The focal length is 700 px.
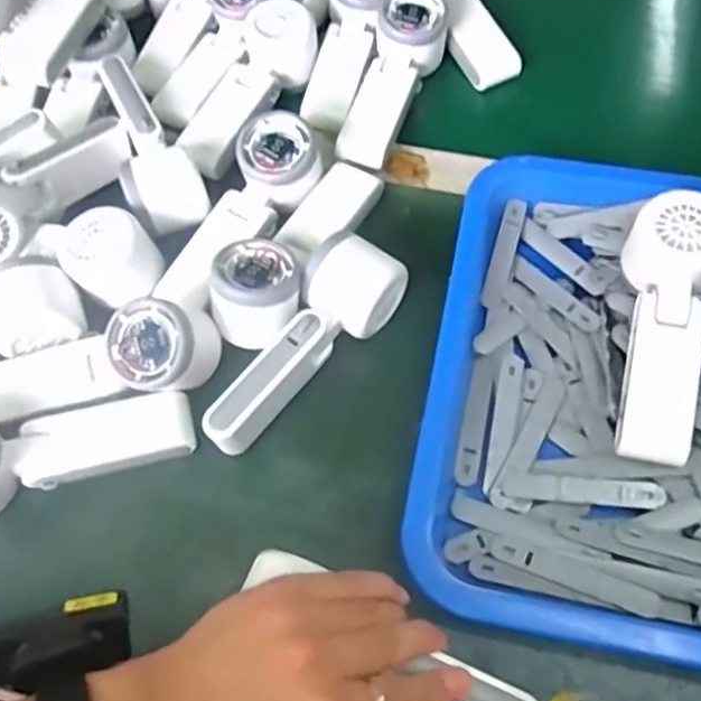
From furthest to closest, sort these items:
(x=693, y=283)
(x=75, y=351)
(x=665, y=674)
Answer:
(x=75, y=351) → (x=693, y=283) → (x=665, y=674)

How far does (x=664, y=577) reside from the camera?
37.9 cm

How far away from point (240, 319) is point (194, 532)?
0.463 feet

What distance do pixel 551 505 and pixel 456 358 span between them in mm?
107

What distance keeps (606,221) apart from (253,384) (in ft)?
0.909

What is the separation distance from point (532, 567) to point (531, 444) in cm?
7.8

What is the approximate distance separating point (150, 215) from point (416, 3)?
0.286 meters

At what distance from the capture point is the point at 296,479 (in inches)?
17.89

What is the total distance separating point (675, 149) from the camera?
3.637 feet

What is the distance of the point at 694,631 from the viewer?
36.9cm

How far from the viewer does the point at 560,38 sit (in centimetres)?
101.2

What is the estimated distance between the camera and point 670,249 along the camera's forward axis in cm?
42.2

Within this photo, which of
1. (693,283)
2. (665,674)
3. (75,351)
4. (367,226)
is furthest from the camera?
(367,226)

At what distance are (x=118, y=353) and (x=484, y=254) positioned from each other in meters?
0.257

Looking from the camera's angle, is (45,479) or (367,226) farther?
(367,226)

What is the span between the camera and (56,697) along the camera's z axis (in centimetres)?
31.8

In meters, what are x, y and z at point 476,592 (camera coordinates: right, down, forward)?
(0.070, 0.134, 0.381)

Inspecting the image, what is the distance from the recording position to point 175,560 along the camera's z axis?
0.453 meters

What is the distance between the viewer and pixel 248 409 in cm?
42.8

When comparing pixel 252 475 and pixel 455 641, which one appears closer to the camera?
pixel 455 641

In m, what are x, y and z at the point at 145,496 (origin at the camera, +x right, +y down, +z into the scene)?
(-0.136, 0.097, 0.463)

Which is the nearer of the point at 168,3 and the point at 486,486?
the point at 486,486

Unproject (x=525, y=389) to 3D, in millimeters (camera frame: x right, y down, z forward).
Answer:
(116, 25, 456)
